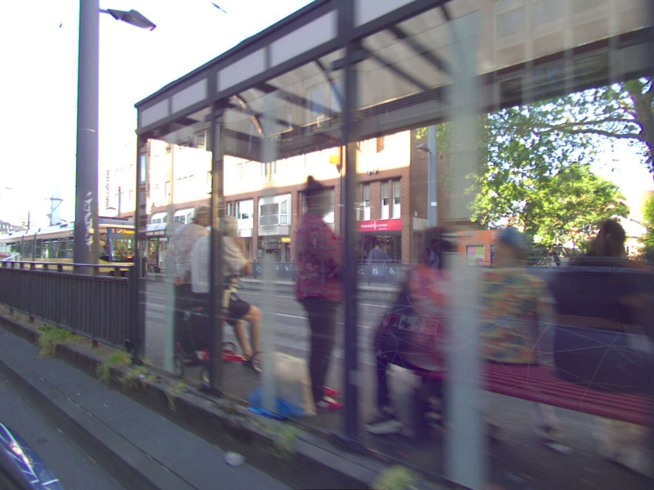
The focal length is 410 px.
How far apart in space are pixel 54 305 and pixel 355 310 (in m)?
6.70

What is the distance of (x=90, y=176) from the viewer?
5.72m

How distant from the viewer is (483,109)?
1.75 m

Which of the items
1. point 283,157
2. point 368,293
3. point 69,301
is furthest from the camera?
point 368,293

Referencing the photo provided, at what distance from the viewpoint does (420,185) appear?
2607 cm

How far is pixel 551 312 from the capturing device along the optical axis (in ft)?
30.1

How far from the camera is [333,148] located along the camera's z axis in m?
2.34

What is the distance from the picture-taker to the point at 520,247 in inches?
82.5

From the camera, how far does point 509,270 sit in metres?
2.15

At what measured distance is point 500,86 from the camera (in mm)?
1723

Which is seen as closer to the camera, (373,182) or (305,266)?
(373,182)

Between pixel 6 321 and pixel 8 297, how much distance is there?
880 mm

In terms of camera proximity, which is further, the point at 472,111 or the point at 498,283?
the point at 498,283

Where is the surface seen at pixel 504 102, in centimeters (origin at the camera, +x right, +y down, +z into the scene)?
(76, -60, 172)

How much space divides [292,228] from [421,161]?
24.8m

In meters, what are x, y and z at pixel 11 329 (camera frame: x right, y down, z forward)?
(-5.13, 1.33, 6.83)

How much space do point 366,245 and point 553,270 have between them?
10932 mm

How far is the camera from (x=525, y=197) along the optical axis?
1597 centimetres

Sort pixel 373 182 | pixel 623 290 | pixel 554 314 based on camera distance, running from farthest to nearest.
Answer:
pixel 554 314 → pixel 373 182 → pixel 623 290

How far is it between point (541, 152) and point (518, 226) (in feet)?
42.0

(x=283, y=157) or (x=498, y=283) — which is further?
(x=283, y=157)

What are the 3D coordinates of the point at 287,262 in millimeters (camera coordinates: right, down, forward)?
(-255, 113, 2713)

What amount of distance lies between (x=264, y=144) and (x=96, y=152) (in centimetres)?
422
